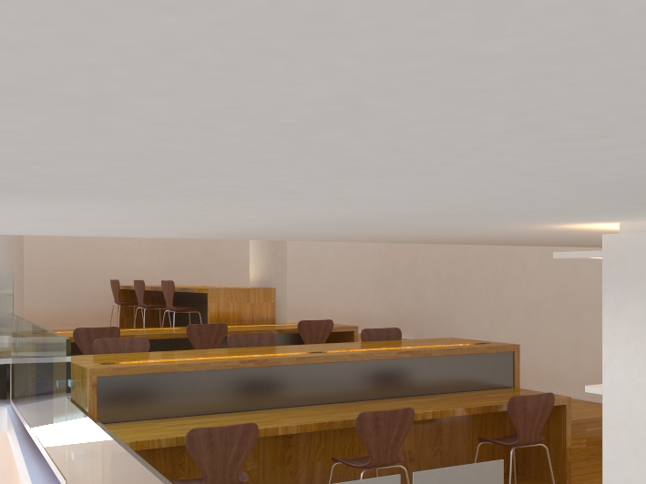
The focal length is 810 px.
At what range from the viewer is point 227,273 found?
12216mm

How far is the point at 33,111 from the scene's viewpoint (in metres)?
0.61

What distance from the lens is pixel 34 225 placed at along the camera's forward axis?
1949 mm

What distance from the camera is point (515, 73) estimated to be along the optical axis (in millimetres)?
511

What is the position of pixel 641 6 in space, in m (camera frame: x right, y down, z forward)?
(0.15, -0.11, 0.39)

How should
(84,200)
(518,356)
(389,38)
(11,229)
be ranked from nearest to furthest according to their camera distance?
(389,38) < (84,200) < (11,229) < (518,356)

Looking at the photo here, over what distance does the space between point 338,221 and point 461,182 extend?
0.79 metres

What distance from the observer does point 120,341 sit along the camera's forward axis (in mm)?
5355

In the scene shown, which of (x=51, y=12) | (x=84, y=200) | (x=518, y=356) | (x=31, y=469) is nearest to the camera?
(x=51, y=12)

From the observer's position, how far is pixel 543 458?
5621mm

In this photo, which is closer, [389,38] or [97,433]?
[389,38]

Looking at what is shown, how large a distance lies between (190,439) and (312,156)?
320cm

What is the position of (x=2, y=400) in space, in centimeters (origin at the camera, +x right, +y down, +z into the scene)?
(-294, 146, 723)

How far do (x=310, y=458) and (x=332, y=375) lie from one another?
21.2 inches

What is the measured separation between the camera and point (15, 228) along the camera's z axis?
2.09 metres

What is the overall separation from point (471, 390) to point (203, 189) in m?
4.87

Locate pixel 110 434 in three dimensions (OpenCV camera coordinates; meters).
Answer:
(-0.88, 0.80, 3.28)

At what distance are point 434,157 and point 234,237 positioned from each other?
6.00 ft

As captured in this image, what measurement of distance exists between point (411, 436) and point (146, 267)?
698 cm

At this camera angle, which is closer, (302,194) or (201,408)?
(302,194)

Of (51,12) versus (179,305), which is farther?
(179,305)

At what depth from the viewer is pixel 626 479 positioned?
6.19 feet

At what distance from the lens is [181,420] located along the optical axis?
449 centimetres
